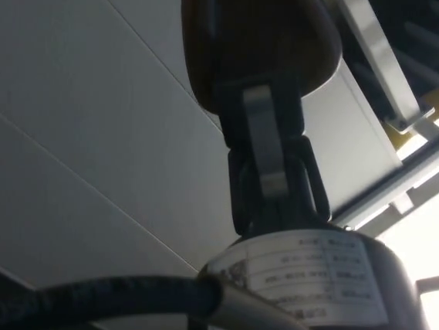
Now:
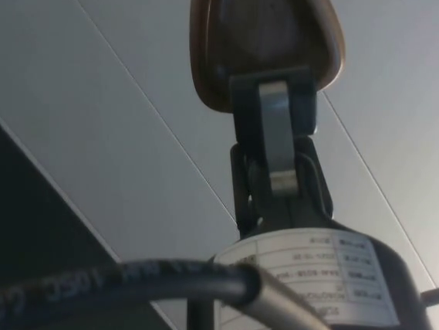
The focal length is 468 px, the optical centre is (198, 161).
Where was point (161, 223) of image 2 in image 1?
[20, 210]
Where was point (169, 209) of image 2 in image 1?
[24, 195]
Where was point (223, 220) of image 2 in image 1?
[83, 191]
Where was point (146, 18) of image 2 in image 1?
out of view
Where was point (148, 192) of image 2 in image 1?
out of view
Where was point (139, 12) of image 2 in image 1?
out of view
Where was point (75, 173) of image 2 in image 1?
out of view
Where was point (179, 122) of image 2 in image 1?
[11, 105]
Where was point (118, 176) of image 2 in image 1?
out of view
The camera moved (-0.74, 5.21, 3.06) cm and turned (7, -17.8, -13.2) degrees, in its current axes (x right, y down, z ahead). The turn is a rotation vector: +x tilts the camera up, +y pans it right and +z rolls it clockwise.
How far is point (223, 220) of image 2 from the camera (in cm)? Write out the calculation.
Same point in image 1: (83, 191)
Lens distortion: small
Without the rotation = (83, 191) rotated by (-7, 17.8, 13.2) degrees = (219, 237)
Shift in y = 237 − 220 = 17 px
Pixels from centre = 237 − 161 = 76 px
Depth = (focal length × move down − pixels from centre × move ahead) / shift = (468 × 5.21 − 76 × 3.06) / 17 = (2438.28 − 232.56) / 17 = 2205.72 / 17 = 129.7 cm
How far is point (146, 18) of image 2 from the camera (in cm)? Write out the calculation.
Same point in image 1: out of view, so can't triangulate
Depth by eye ≈ 113.3 cm
